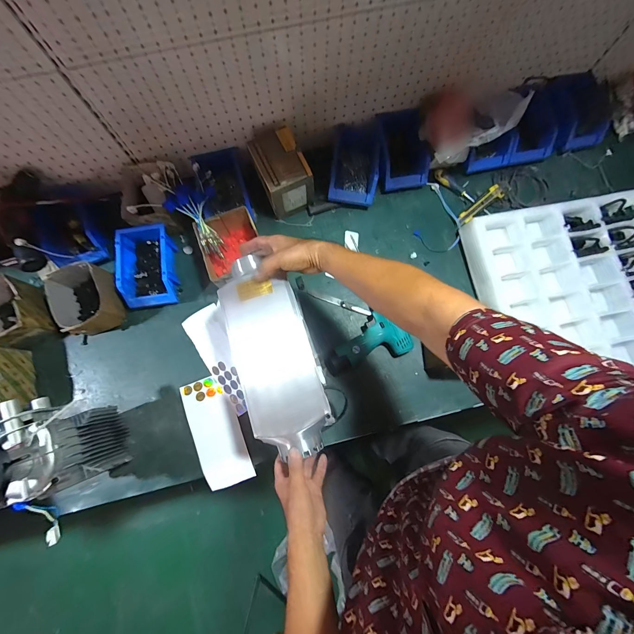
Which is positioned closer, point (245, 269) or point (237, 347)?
point (237, 347)

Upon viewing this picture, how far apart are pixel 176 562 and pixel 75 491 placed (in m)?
0.855

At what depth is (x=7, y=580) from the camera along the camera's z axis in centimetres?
134.3

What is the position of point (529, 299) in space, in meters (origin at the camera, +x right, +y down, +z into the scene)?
(0.532, -0.045, 0.757)

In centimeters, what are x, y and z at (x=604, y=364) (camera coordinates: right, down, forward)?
(20.6, 3.4, 21.6)

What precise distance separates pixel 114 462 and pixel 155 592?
110.6 cm

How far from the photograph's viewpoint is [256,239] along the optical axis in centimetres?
56.3

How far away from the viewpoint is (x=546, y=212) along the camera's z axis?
0.748 m

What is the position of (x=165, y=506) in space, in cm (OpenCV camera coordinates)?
(-65.9, 82.4, 131.5)

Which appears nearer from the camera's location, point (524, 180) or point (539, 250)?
point (539, 250)

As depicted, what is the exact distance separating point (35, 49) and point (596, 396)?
0.836 m

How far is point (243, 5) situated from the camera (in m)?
0.491

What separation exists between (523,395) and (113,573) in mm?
1813

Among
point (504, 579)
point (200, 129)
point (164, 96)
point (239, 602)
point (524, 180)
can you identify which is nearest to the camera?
point (504, 579)

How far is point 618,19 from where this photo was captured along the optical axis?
2.226 ft

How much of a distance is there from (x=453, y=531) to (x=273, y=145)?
2.488 feet

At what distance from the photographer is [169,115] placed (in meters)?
0.646

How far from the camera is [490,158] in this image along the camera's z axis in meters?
0.827

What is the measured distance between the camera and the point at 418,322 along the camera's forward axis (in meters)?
0.377

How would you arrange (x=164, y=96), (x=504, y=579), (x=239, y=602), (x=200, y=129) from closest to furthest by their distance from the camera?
(x=504, y=579), (x=164, y=96), (x=200, y=129), (x=239, y=602)

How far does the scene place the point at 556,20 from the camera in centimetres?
64.2

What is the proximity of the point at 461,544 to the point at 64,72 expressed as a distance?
855mm

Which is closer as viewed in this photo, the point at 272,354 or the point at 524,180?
the point at 272,354
